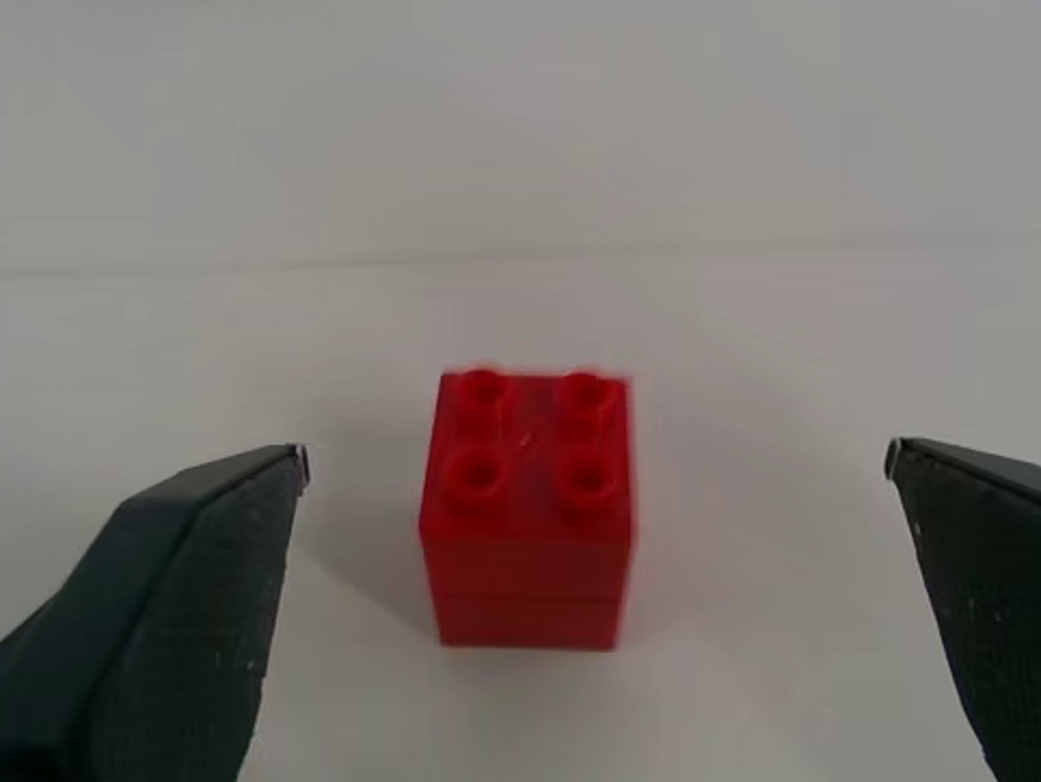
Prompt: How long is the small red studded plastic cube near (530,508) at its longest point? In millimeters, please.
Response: Estimated 48 mm.

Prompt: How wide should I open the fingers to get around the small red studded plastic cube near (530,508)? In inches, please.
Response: Somewhere near 1.2 in.

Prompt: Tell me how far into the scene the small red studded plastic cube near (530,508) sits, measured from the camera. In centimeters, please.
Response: Looks like 12.8 cm.

